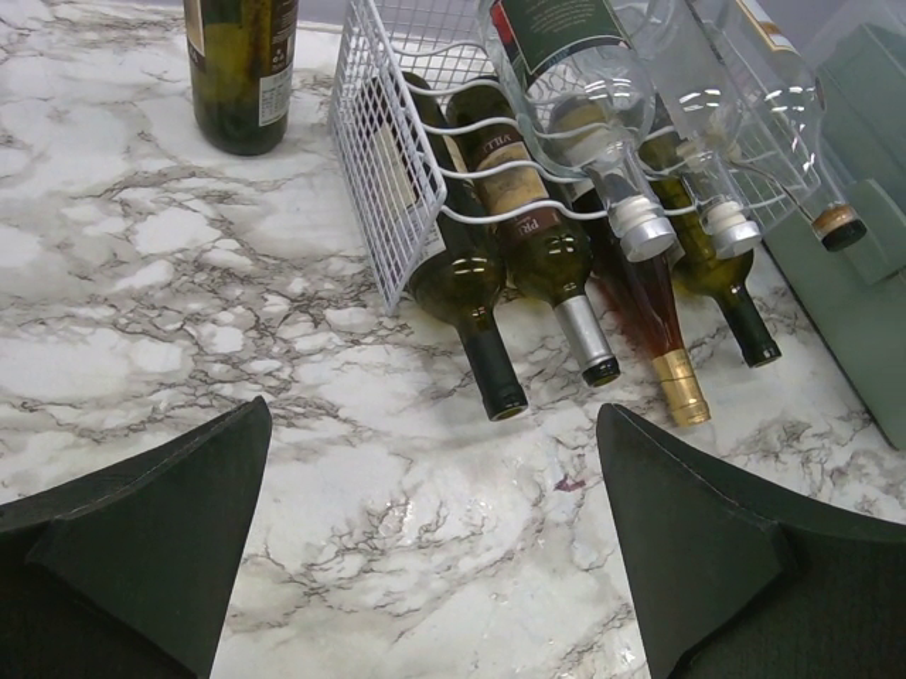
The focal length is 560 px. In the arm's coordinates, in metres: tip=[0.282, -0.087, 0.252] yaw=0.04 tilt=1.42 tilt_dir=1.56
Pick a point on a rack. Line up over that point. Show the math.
Rack: at (384, 186)
Going straight down, the gripper lands at: (327, 562)
Offset right in the picture ≈ 0.003 m
Offset up in the picture ≈ 0.244 m
Picture right, in the arm's axes = (cos(yaw), sin(yaw)) = (cos(0.04), sin(0.04)) = (0.999, 0.040)
Picture up, in the arm's axes = (-sin(yaw), cos(yaw)) = (-0.040, 0.999)
Move = offset right × picture right + offset up × picture up = 0.003 × (0.999, 0.040) + 0.244 × (-0.040, 0.999) = (-0.007, 0.244) m
Goal = tip + move = (0.282, -0.087) + (-0.007, 0.244) = (0.275, 0.157) m
Length of the move = √((-0.007)² + 0.244²) = 0.244 m
Lined up to begin with (within 0.02 m)? 0.244 ≥ 0.02, so no
